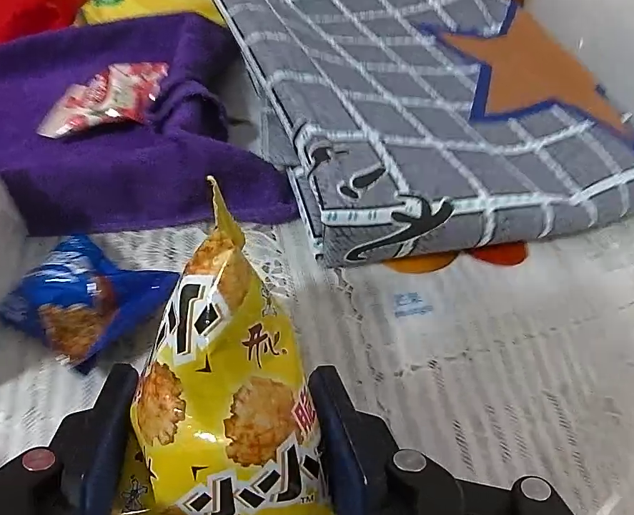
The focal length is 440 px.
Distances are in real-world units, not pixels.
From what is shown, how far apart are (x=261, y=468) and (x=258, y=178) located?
0.141 meters

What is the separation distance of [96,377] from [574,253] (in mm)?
228

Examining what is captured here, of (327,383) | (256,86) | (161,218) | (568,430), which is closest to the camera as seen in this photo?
(327,383)

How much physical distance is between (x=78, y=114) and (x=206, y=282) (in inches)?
7.90

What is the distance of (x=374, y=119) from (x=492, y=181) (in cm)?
6.1

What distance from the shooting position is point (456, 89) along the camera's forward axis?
10.23 inches

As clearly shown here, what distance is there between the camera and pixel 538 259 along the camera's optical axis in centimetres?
19.7

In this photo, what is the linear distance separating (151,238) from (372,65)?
0.173 m

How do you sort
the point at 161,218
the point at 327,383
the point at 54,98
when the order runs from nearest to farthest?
the point at 327,383, the point at 161,218, the point at 54,98

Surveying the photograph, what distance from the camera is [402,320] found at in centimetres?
16.8

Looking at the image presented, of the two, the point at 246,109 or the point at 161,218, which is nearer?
the point at 161,218

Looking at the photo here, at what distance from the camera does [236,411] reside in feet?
0.248

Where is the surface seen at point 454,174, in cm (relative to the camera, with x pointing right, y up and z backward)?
(6.0, 3.5, -18.3)

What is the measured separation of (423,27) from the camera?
1.012 ft

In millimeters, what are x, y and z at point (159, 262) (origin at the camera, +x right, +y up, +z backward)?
(-66, -2, -176)

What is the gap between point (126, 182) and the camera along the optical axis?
0.170m

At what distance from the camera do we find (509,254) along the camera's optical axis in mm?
196

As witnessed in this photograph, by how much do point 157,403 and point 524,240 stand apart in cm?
18.6

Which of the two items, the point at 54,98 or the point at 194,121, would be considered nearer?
the point at 194,121

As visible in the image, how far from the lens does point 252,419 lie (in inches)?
2.98

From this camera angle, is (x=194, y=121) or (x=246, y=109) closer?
(x=194, y=121)

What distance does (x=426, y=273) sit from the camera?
7.27 inches

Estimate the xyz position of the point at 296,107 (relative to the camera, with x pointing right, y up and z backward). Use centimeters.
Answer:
(-0.7, 6.4, -18.2)
